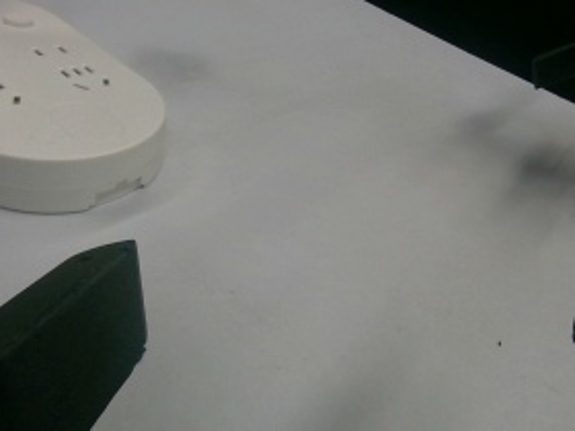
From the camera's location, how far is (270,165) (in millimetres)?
275

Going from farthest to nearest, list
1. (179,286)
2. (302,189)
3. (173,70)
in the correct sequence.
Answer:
(173,70) → (302,189) → (179,286)

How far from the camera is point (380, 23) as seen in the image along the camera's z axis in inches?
21.50

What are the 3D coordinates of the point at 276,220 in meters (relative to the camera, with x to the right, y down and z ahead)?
(-0.006, 0.003, 0.240)

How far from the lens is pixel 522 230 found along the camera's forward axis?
0.943ft

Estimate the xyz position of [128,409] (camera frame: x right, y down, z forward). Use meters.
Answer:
(-0.053, 0.066, 0.152)

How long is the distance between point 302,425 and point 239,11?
412 mm

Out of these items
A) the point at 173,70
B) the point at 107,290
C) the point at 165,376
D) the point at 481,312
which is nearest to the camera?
the point at 107,290

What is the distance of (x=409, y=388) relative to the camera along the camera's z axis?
181mm

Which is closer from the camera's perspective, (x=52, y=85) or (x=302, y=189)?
(x=52, y=85)

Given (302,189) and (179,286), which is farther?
(302,189)

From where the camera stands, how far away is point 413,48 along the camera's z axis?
1.670 feet

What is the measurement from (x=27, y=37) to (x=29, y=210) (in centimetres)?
11.1

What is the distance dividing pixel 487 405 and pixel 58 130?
220mm

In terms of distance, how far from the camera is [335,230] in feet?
0.801

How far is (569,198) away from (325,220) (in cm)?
22.2

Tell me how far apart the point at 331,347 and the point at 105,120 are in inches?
5.79

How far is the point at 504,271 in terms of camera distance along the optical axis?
25.2cm

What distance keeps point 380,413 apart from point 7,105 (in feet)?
0.676

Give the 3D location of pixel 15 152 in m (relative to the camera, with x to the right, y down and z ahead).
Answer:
(-0.108, -0.025, 0.185)

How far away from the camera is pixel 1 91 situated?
21.2 cm

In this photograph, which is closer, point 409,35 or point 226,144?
point 226,144

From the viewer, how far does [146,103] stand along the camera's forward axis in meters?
0.233
